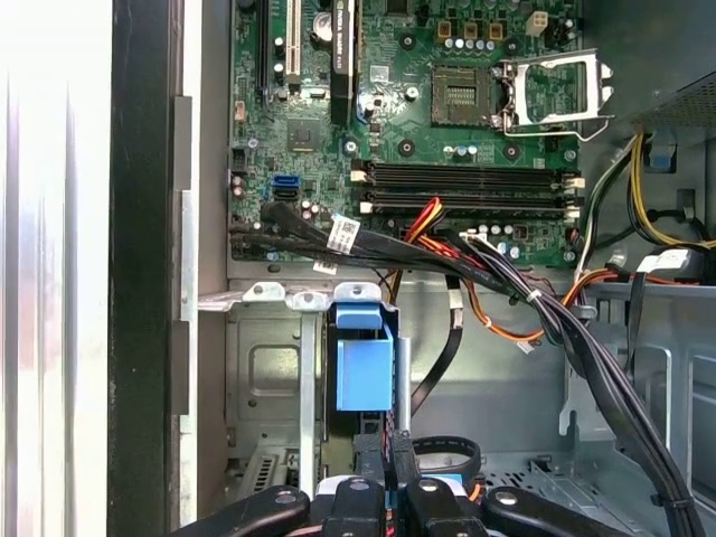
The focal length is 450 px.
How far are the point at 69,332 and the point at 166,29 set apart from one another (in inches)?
9.65

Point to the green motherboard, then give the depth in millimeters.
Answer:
(425, 112), 308 millimeters

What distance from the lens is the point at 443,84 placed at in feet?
1.009

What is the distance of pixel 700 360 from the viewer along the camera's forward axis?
21.1cm

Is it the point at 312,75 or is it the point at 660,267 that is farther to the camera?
the point at 312,75

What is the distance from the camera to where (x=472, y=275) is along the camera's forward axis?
0.822 ft

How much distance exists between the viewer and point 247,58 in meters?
0.300

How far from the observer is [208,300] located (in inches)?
7.41

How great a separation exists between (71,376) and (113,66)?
0.247 m

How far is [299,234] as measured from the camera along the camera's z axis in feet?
0.805

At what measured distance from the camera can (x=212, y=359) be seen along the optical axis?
270 millimetres

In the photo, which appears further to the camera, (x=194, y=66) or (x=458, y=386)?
(x=458, y=386)

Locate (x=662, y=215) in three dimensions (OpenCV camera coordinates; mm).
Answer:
(230, -43, 329)

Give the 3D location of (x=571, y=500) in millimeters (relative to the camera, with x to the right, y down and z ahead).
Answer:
(134, 141, 272)

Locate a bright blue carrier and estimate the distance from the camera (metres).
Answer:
[366, 360], 0.165 metres

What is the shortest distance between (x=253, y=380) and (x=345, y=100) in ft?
0.642

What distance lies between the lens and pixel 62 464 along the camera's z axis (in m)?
0.307

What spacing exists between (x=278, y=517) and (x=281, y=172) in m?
0.241

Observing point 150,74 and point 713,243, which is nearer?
point 150,74
